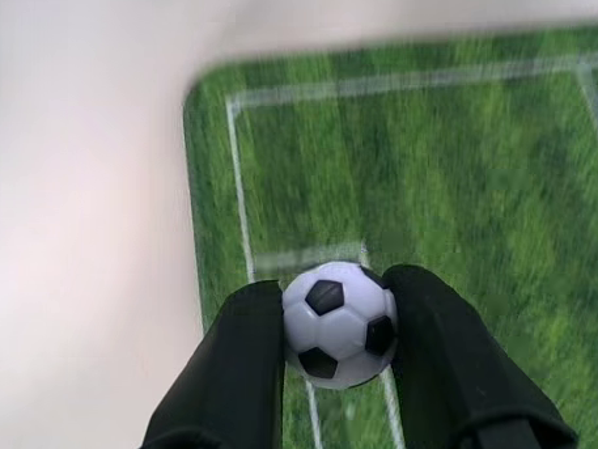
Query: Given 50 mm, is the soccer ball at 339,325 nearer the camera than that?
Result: No.
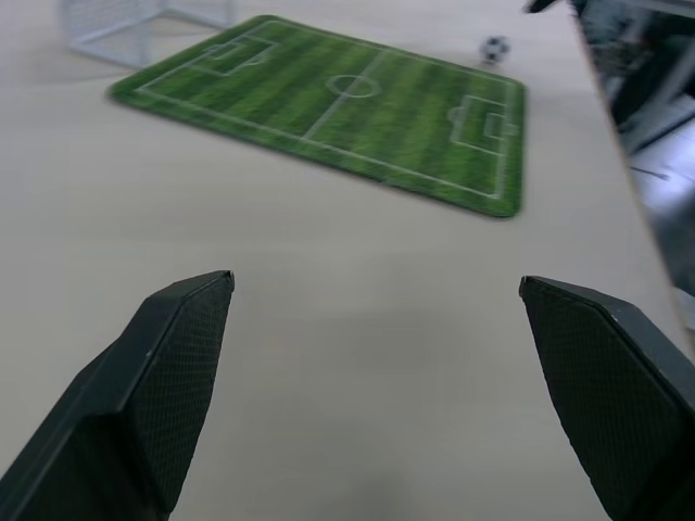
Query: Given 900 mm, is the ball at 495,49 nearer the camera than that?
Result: Yes.
